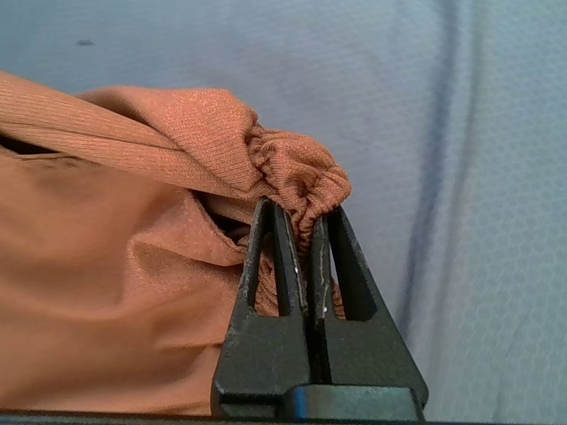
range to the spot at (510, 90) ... 26.9 cm
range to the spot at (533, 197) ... 23.9 cm
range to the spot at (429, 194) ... 24.7 cm
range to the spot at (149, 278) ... 18.7 cm
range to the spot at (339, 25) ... 31.1 cm
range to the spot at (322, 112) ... 27.9 cm
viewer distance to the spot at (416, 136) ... 26.3 cm
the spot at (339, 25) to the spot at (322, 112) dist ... 8.8 cm
